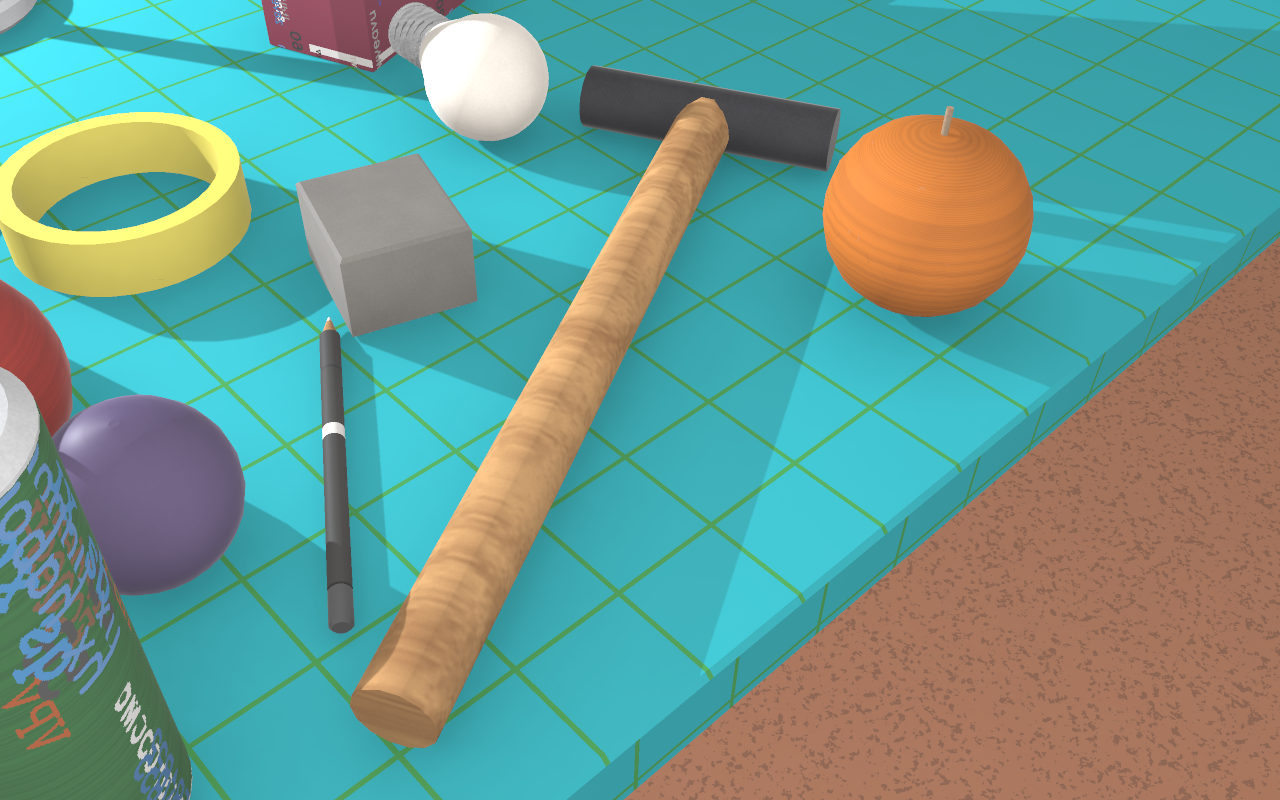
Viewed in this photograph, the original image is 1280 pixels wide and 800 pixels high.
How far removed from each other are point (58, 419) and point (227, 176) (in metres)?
0.142

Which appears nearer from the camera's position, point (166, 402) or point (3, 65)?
point (166, 402)

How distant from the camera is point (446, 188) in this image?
516 mm

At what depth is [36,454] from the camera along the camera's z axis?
22.5 centimetres

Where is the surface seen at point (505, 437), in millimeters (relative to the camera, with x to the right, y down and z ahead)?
(-41, 11, 378)

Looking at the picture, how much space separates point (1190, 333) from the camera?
140.8cm

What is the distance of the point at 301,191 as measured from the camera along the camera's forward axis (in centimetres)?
45.2

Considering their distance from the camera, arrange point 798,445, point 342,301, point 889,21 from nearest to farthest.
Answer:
point 798,445, point 342,301, point 889,21

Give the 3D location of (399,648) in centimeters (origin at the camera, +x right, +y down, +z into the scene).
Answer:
(-6.2, 6.4, 31.9)

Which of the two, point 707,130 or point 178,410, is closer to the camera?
point 178,410

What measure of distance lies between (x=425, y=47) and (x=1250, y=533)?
3.249 ft

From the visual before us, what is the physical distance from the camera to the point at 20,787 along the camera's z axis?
0.839ft

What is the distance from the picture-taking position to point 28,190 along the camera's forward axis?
0.483 meters

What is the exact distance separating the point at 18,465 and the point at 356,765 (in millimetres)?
137

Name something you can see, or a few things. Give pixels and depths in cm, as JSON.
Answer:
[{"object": "hammer", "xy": [570, 381], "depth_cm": 39.5}, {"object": "pen", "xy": [335, 485], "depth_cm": 38.4}]

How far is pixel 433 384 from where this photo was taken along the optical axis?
1.407ft

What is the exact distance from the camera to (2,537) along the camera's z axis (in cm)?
21.9

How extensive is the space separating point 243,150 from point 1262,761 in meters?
0.926
